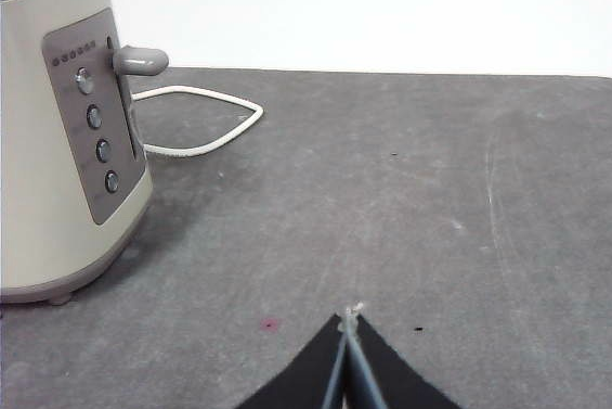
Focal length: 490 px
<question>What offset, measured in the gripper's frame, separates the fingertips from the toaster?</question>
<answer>0.152 meters to the left / 0.004 meters up / 0.146 meters forward</answer>
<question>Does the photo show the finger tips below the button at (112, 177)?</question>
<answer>yes</answer>
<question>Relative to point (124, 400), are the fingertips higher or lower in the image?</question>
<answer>higher</answer>
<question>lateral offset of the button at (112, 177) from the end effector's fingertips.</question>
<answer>0.148 meters to the left</answer>
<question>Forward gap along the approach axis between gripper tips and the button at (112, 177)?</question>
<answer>0.177 meters</answer>
